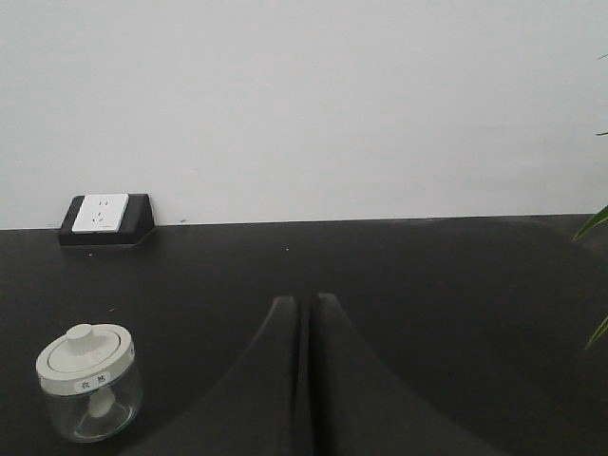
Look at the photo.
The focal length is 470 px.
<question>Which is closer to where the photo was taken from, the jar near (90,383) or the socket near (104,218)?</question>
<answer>It's the jar.</answer>
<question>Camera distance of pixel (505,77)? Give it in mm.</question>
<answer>It's 785 mm away.</answer>
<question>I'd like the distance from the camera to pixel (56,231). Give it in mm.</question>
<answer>Somewhere near 933 mm.</answer>
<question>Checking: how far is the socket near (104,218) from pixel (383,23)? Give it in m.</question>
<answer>Approximately 0.596 m.</answer>
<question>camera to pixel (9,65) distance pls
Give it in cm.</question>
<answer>83.4 cm or so.</answer>
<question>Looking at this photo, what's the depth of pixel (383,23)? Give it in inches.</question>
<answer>Estimated at 30.0 in.</answer>
